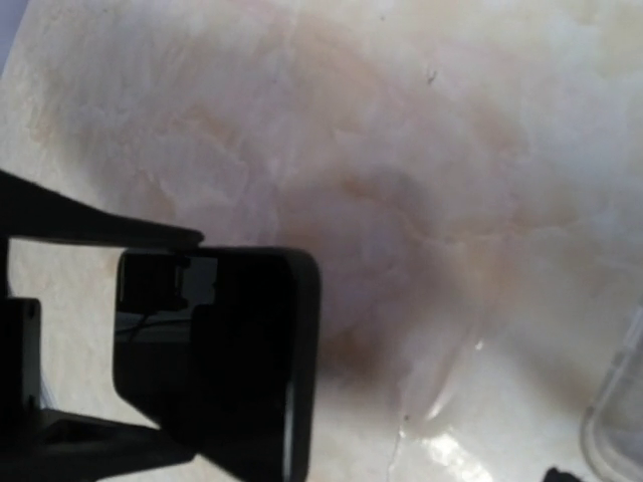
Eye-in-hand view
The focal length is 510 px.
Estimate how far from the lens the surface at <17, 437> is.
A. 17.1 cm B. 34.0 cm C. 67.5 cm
A.
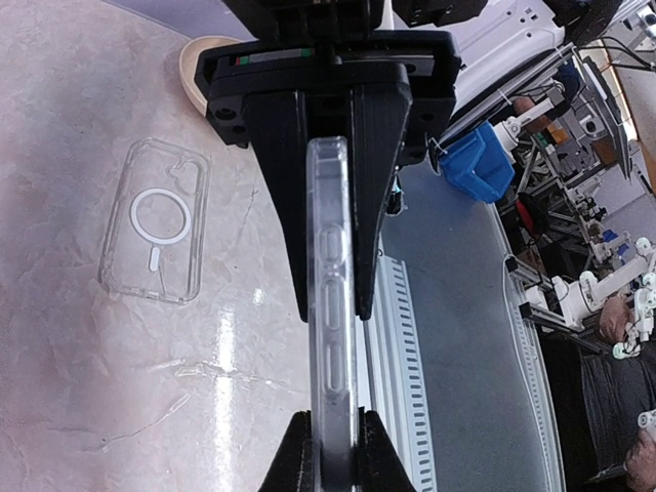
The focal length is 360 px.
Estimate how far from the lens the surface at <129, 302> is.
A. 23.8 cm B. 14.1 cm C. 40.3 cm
A.
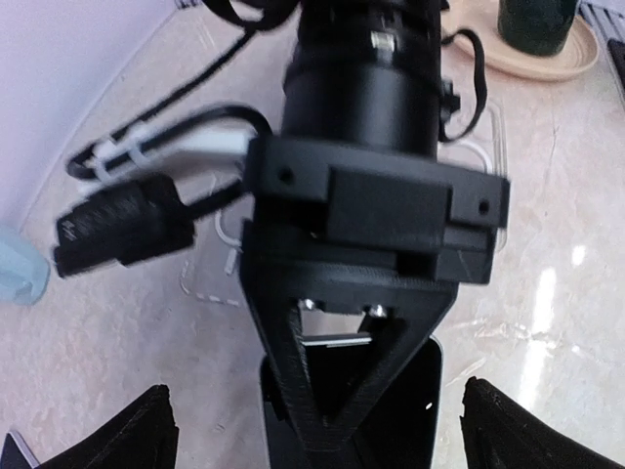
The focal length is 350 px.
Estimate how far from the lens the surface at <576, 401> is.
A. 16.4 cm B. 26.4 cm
A.
